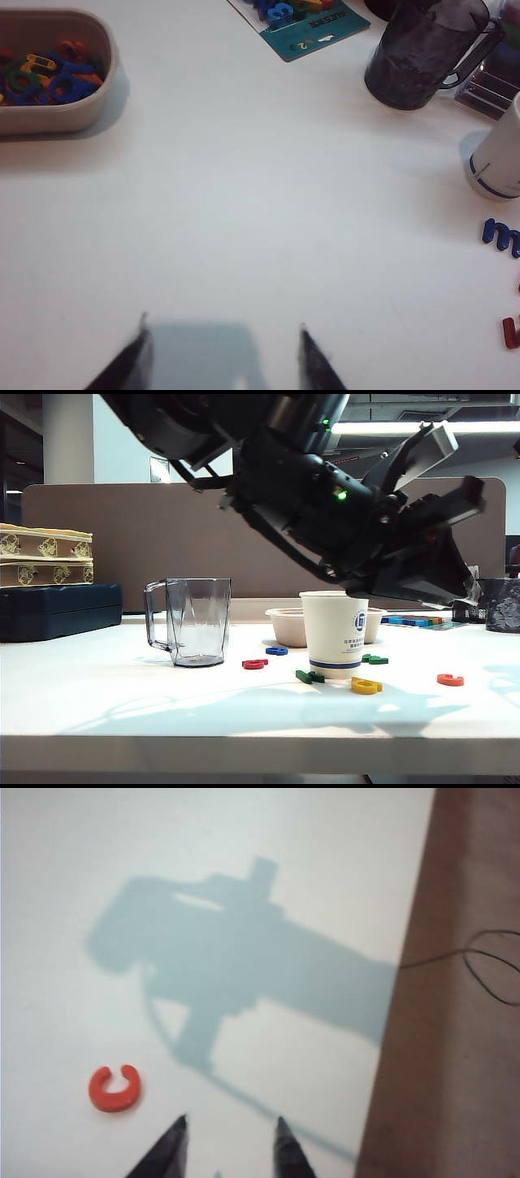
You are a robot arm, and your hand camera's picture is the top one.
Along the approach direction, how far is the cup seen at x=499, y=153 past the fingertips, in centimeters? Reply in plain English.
The forward offset of the cup seen at x=499, y=153 from the gripper's fingertips along the approach axis is 23 cm.
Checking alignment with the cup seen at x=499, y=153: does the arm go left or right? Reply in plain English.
In the photo, the cup seen at x=499, y=153 is found to the right of the gripper.
